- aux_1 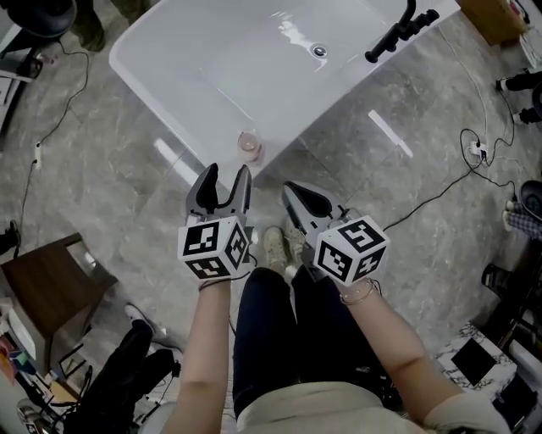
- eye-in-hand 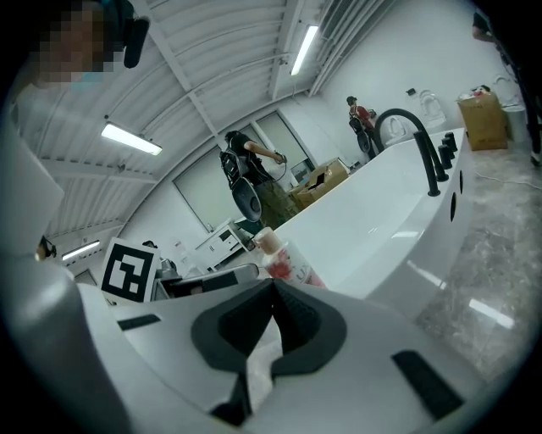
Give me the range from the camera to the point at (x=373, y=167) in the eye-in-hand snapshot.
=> Approximately 0.85m.
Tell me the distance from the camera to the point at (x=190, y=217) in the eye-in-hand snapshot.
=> Approximately 3.04m.
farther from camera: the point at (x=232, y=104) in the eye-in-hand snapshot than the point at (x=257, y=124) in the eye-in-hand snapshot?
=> Nope.
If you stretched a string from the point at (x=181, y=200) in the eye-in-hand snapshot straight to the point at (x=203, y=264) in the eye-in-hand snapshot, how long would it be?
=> Approximately 1.78m.
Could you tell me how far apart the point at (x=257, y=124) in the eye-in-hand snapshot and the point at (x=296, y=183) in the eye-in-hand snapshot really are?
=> Approximately 1.88m.
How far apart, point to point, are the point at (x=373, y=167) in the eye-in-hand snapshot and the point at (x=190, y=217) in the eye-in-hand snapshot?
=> Approximately 3.72m.
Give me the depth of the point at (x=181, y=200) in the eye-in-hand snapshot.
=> Approximately 2.94m.
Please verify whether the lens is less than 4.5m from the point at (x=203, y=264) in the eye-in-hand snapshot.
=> Yep.
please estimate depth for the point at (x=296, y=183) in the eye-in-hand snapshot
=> Approximately 3.21m.
